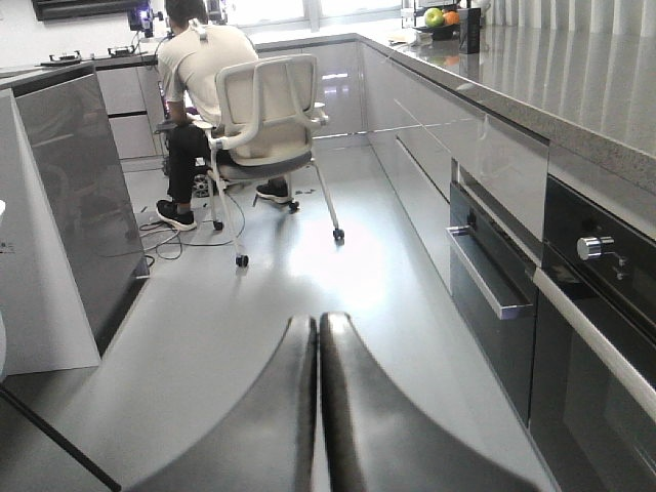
estimated depth of the door at (86, 194):
1.76 metres
the spot at pixel (382, 116) depth from viewpoint:
2.81 metres
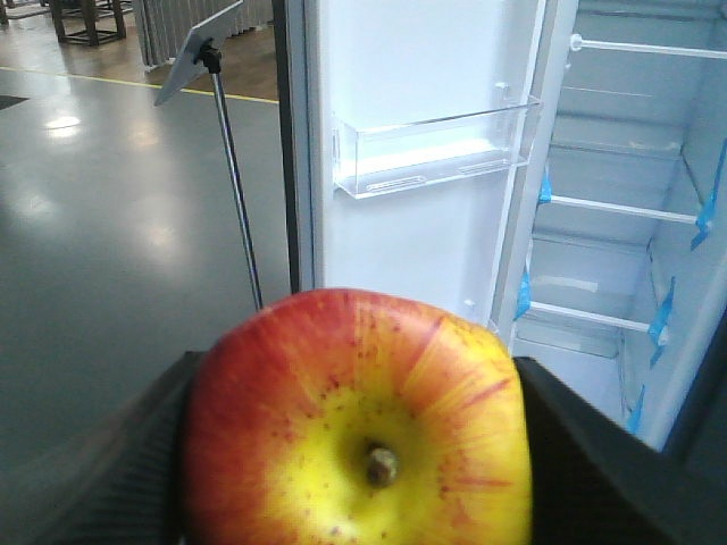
estimated depth of the apple at (358, 432):
0.10 metres
the spot at pixel (385, 63) depth from viewpoint:
0.70 metres
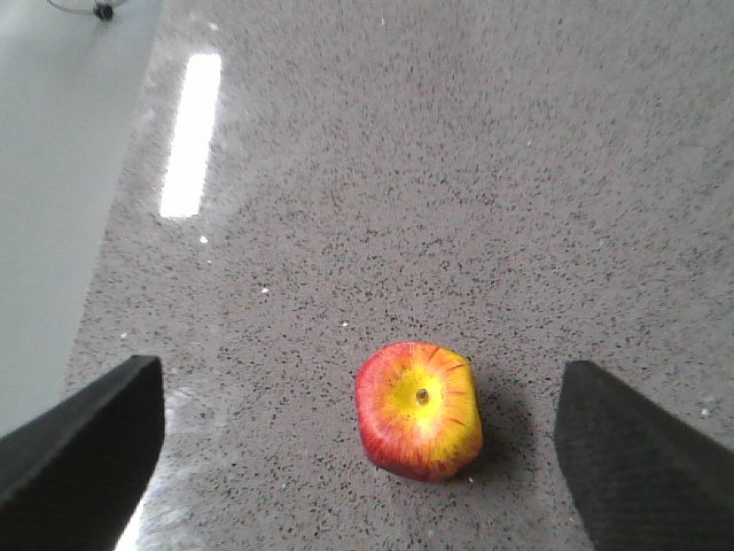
estimated depth of the apple at (419, 411):
0.28 metres
the spot at pixel (728, 401) depth from viewpoint:
0.33 metres
